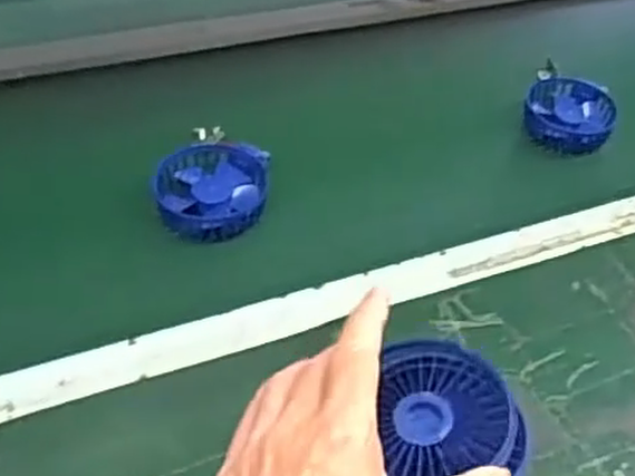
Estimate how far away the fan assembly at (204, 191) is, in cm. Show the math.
Endpoints: (152, 190), (268, 190)
Actual size ≈ 9.3 cm
Size in pixels = 268 - 152 = 116 px
Focal length ≈ 820 px
Distance = focal length × actual size / size in pixels = 820 × 9.3 / 116 = 65.7 cm
